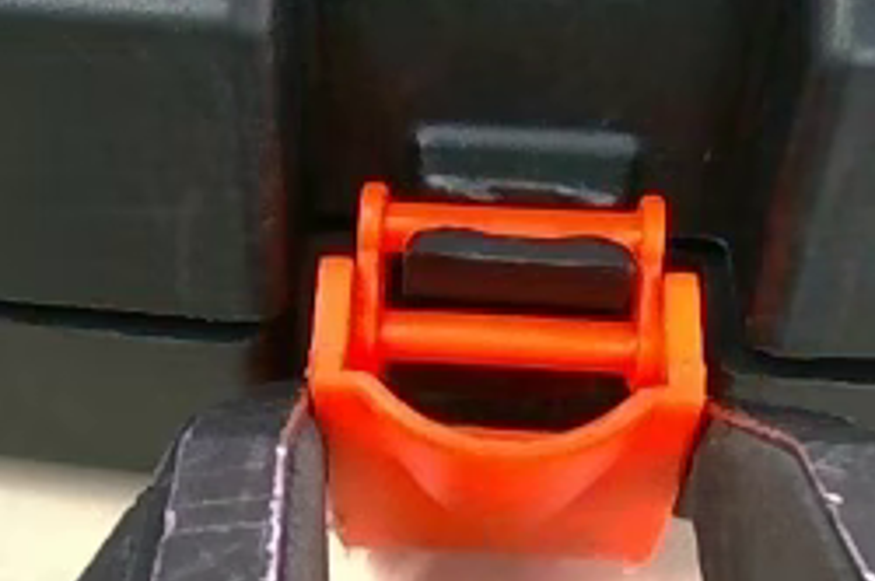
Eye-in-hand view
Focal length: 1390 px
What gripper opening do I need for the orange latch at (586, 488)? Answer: 0.028 m
